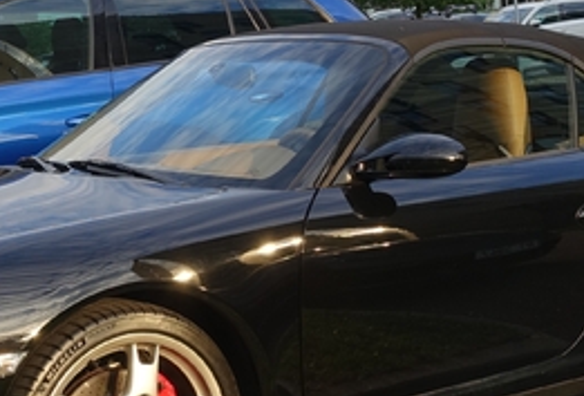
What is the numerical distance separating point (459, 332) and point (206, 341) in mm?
919

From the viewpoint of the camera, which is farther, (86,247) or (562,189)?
(562,189)

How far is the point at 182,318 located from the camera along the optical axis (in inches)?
148

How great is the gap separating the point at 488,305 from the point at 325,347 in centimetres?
64

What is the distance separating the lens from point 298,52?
4797 millimetres

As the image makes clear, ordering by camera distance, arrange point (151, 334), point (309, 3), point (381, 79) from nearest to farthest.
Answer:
point (151, 334) < point (381, 79) < point (309, 3)

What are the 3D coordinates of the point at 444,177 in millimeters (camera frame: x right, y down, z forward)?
(463, -60, 4436)

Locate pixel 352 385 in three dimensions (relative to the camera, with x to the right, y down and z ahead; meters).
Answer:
(0.17, 0.54, 4.09)

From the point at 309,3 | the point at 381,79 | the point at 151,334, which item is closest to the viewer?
the point at 151,334

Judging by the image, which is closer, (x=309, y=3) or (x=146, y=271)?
(x=146, y=271)

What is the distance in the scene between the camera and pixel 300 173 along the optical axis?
419cm

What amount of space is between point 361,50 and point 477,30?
49 centimetres

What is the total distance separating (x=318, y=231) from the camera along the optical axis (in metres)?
4.05

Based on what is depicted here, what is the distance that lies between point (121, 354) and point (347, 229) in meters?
0.80

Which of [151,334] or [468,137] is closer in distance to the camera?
[151,334]

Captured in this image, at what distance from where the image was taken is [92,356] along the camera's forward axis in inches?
140

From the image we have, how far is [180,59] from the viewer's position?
5270mm

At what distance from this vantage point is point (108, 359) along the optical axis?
3.67 m

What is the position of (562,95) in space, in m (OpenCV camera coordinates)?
(0.91, -0.34, 4.94)

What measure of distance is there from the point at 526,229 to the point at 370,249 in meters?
0.63

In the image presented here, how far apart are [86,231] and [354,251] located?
80 centimetres

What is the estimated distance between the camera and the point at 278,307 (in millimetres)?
3915

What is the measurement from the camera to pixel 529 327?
4520 mm
